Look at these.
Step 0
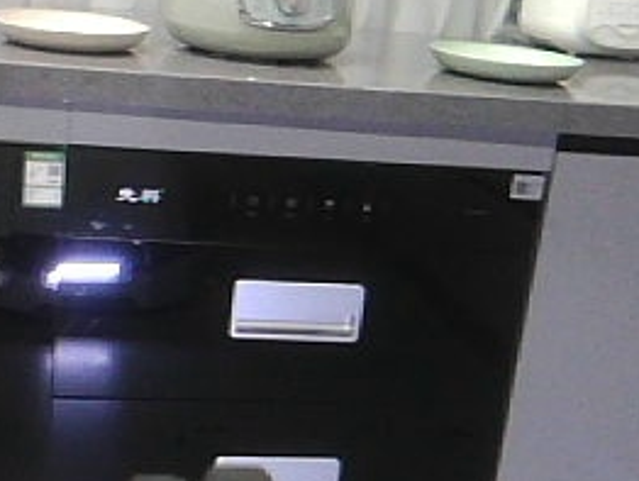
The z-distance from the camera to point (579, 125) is 4.8 ft.
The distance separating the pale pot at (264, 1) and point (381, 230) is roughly 1.0 ft.
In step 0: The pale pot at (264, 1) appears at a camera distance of 4.7 ft.
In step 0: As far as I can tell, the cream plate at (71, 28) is 4.9 ft from the camera.
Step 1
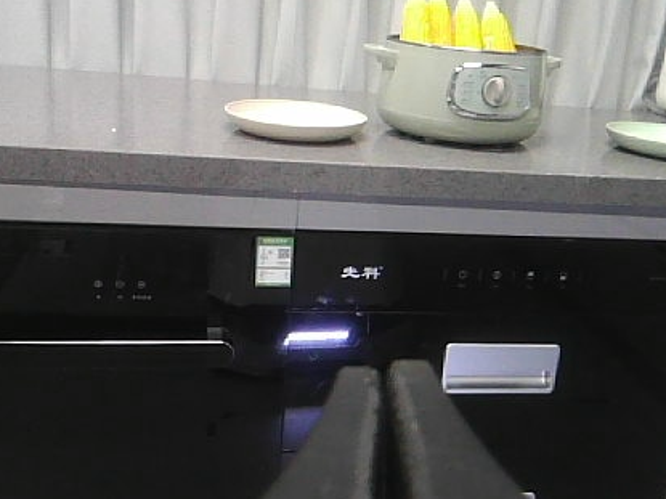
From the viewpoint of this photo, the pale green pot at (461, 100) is 3.4 ft away.
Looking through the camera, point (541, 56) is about 3.5 ft away.
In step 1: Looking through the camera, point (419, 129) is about 3.6 ft away.
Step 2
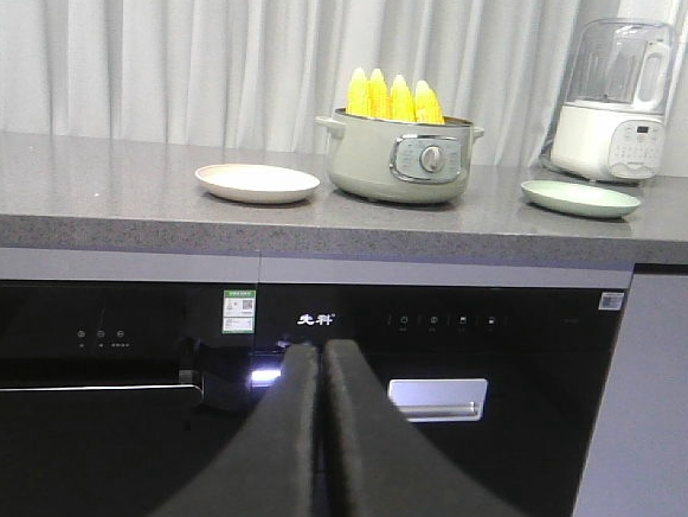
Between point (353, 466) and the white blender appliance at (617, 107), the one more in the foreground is point (353, 466).
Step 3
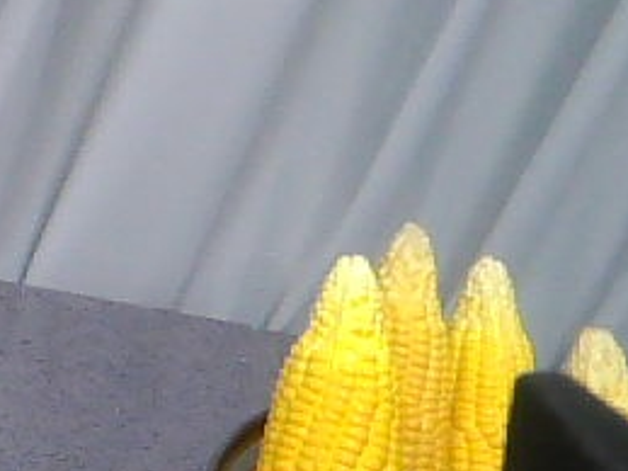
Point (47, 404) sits 2.1 ft from the camera.
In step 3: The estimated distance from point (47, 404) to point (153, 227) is 0.5 ft.
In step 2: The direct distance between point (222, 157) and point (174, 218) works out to 1.6 ft.
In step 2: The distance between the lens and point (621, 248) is 3.0 ft.
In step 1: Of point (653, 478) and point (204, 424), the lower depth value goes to point (204, 424).
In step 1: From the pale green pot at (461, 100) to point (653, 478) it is 2.1 ft.
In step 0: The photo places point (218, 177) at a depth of 4.6 ft.
